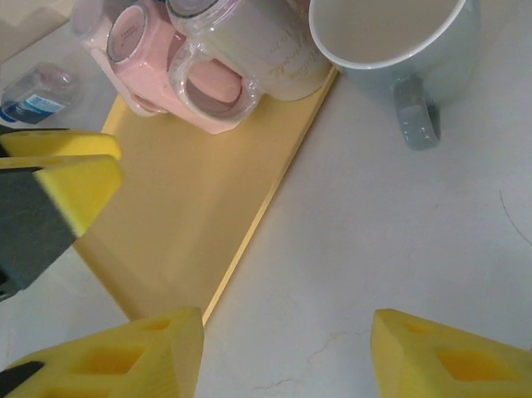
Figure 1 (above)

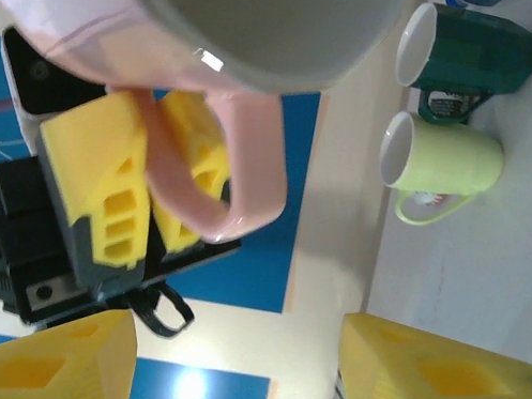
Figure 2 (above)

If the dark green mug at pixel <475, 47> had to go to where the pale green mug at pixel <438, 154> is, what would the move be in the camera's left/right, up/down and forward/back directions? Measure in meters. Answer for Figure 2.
Left by 0.023 m; down by 0.098 m; forward by 0.025 m.

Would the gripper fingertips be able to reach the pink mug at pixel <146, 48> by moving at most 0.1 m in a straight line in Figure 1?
No.

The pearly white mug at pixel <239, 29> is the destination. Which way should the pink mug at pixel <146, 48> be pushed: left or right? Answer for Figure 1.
Right.

